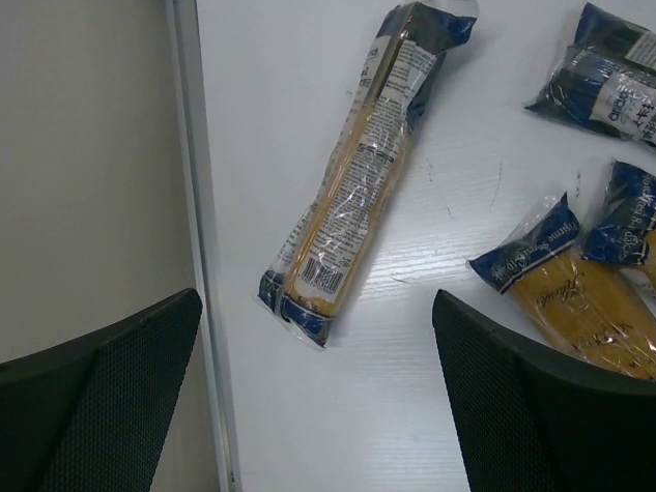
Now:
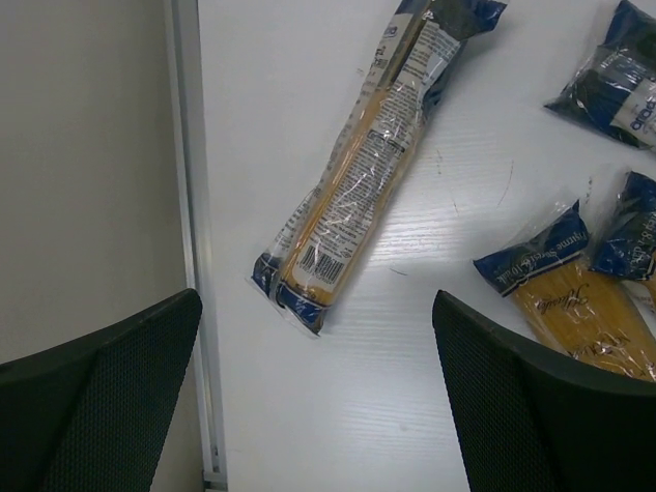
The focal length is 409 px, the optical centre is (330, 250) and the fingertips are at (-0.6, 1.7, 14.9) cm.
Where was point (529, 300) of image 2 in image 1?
[526, 295]
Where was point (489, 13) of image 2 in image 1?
[461, 28]
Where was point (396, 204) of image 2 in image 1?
[391, 214]
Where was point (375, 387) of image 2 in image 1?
[384, 398]
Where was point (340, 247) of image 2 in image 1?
[338, 257]
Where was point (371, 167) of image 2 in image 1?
[362, 178]
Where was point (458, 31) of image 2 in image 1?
[433, 46]
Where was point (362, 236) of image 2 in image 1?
[359, 245]
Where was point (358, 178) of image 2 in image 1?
[351, 190]
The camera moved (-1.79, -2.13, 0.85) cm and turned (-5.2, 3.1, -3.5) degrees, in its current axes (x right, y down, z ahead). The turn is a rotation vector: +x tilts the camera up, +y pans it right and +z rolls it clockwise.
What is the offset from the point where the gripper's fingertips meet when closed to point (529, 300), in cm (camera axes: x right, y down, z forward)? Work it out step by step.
Same point in image 1: (526, 295)
Lens distortion: small
Corrected for the turn = (526, 295) rotated by (5.2, -3.1, 3.5) degrees = (496, 268)
Parallax in x = 496 - 529 = -33 px
Pixels from centre = 496 - 330 = 166 px
Depth = (focal length · move right - pixels from centre · move ahead) / parallax = (409 · (-1.79) - 166 · 0.85) / (-33) = (-732.11 - 141.1) / (-33) = -873.21 / (-33) = 26.5 cm
Right of the camera = (x - centre x) · depth / focal length = (529 - 330) · 26.5 / 409 = 12.9 cm
Down from the camera = (y - centre y) · depth / focal length = (300 - 250) · 26.5 / 409 = 3.2 cm
Offset = (right, down, depth) - fingertips = (12.9, 3.2, 26.5) - (-0.6, 1.7, 14.9) = (13.5, 1.5, 11.6) cm
Is that point where the fingertips would close? no
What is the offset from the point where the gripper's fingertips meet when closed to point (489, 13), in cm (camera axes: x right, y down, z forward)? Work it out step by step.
Same point in image 1: (461, 28)
Lens distortion: small
Corrected for the turn = (461, 28) rotated by (5.2, -3.1, 3.5) degrees = (458, -10)
Parallax in x = 458 - 489 = -31 px
Pixels from centre = 458 - 330 = 128 px
Depth = (focal length · move right - pixels from centre · move ahead) / parallax = (409 · (-1.79) - 128 · 0.85) / (-31) = (-732.11 - 108.8) / (-31) = -840.91 / (-31) = 27.1 cm
Right of the camera ≈ 10.7 cm
Down from the camera ≈ -15.9 cm
Offset = (right, down, depth) - fingertips = (10.7, -15.9, 27.1) - (-0.6, 1.7, 14.9) = (11.3, -17.6, 12.2) cm
Is that point where the fingertips would close? no
